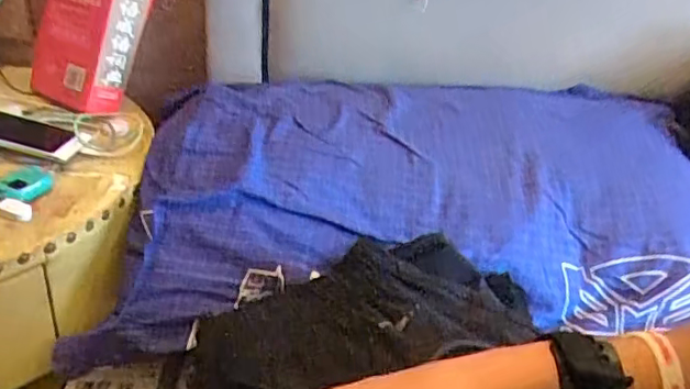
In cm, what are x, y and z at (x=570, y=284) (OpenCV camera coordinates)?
(23.5, 9.3, 66.8)

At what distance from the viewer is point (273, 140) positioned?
0.697 m

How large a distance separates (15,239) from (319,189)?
28.1 centimetres

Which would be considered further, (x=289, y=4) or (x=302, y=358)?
(x=289, y=4)

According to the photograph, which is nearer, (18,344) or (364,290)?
(364,290)

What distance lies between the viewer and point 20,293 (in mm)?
568

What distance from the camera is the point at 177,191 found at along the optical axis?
0.626 m

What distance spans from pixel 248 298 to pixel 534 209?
316 millimetres

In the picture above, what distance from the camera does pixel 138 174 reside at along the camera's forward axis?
0.679 m

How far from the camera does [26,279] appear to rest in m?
0.565

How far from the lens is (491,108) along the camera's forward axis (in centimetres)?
78.8

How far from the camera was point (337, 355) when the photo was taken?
0.478 metres

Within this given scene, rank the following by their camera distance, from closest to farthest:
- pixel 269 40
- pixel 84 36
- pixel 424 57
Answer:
1. pixel 84 36
2. pixel 269 40
3. pixel 424 57

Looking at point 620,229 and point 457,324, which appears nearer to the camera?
point 457,324

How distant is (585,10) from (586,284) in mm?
773

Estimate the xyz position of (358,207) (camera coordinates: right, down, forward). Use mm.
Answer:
(14, 13, 654)

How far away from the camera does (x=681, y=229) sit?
71.1cm

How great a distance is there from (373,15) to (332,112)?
0.617ft

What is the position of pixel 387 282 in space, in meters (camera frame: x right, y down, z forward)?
(0.036, 0.075, 0.541)

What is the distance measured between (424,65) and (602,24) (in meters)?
0.478

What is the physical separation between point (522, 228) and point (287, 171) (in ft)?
0.827

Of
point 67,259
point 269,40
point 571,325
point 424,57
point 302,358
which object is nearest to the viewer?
point 302,358

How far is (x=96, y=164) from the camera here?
26.95 inches
